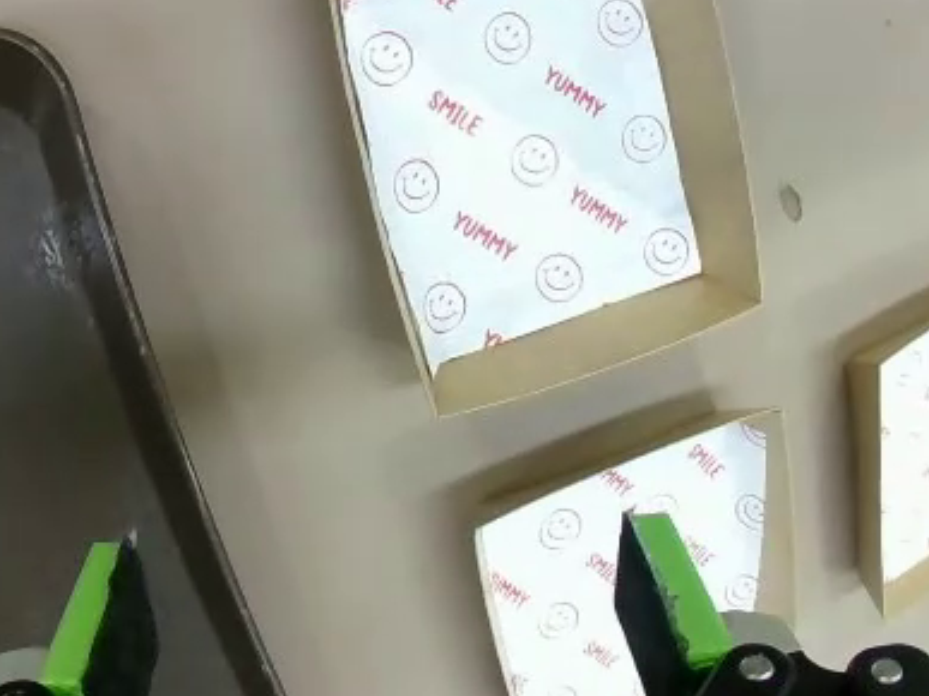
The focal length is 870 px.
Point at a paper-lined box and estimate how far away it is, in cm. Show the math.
Pixel: (541, 94)
Edge pixels: (373, 198), (736, 115)
Size in the image = sqrt((736 - 373)^2 + (198 - 115)^2) = 372 px
Actual size ≈ 13.4 cm
Distance from the camera = focal length * actual size / size in the image = 870 * 13.4 / 372 = 31.3 cm
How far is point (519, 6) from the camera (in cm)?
29.1
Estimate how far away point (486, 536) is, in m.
0.325
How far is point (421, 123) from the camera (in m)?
0.294
